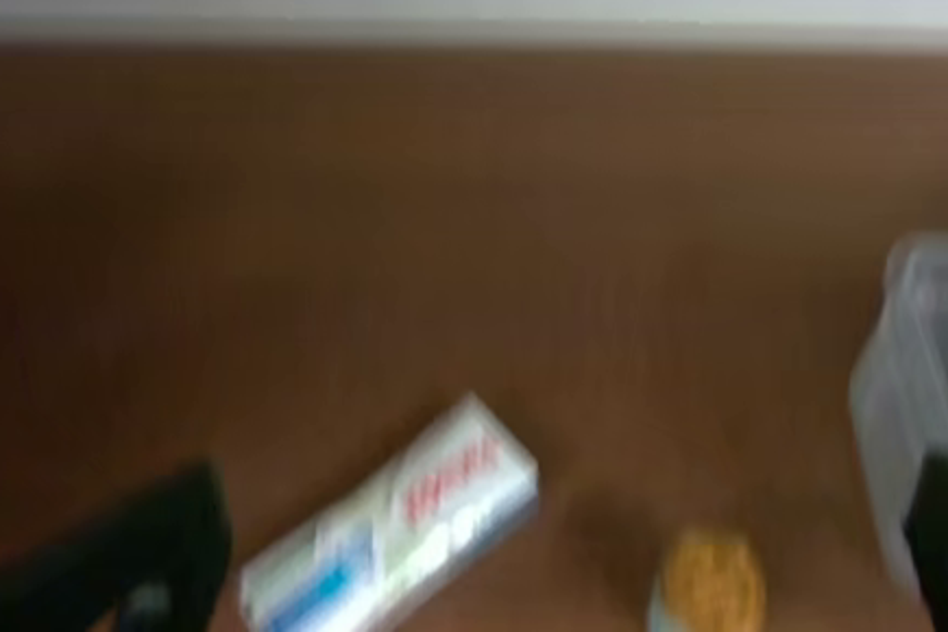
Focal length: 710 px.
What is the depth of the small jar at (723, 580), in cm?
26.8
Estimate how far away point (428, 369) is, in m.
0.381
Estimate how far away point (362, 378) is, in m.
0.376
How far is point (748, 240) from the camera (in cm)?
44.2
